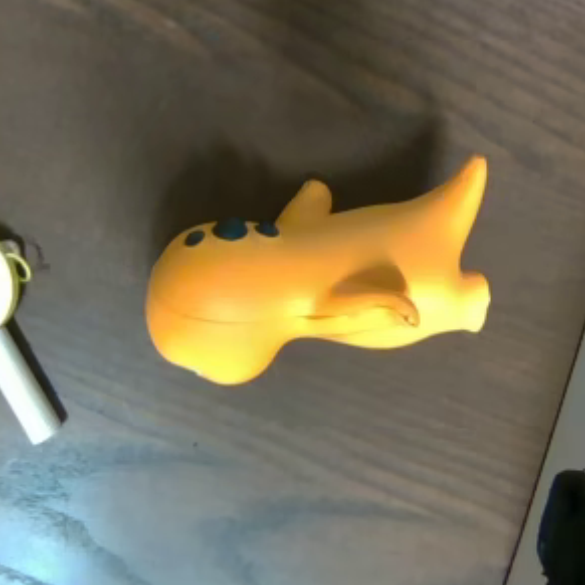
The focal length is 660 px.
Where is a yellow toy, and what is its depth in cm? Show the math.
Position in the image: (346, 276)
Endpoints: (146, 310), (464, 240)
Apparent size = sqrt((464 - 146)^2 + (310 - 240)^2) = 326 px
Actual size: about 13.0 cm
Depth = focal length * actual size / apparent size = 660 * 13.0 / 326 = 26.3 cm
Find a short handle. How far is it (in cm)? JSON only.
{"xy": [11, 372], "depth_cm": 28.6}
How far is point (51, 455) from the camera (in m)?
0.30
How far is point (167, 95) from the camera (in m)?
0.31
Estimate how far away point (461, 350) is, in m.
0.32
